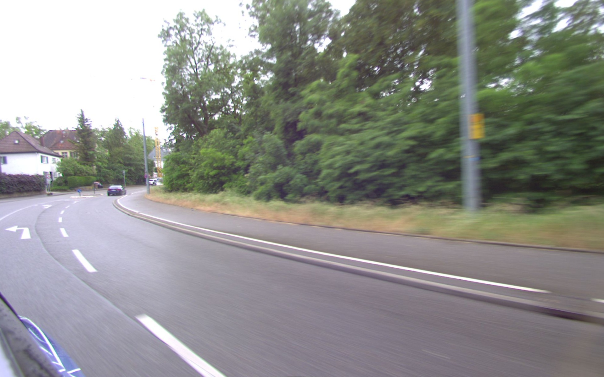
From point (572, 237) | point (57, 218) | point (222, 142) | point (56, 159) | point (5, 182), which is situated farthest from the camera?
point (56, 159)

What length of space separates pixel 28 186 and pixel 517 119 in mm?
55613

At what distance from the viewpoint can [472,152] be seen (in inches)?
358

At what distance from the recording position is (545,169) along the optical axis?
323 inches

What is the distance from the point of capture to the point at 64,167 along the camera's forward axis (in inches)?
2328

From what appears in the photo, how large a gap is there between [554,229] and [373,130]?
6385 millimetres

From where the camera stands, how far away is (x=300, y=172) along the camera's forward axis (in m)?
17.1

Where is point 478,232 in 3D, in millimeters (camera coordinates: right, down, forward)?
(4066, 986, 7035)

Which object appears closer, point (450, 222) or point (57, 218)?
point (450, 222)

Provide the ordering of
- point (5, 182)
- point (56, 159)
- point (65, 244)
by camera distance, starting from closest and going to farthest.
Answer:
point (65, 244) → point (5, 182) → point (56, 159)

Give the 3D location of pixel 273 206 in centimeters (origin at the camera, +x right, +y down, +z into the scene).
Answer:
(-105, 85, 1414)

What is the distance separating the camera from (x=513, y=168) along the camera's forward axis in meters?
8.89

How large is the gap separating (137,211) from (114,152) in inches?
2629

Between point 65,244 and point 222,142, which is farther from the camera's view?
point 222,142

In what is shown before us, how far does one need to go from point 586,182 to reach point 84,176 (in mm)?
84078

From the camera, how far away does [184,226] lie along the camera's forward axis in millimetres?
12213

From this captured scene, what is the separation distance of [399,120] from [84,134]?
7838cm

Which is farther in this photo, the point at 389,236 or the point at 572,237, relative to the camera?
the point at 389,236

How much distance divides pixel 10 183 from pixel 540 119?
2060 inches

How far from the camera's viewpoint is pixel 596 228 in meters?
5.96

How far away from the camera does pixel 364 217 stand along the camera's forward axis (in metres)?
9.30

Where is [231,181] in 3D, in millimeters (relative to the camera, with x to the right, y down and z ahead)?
(-5433, -492, 25901)

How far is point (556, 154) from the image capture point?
8481mm
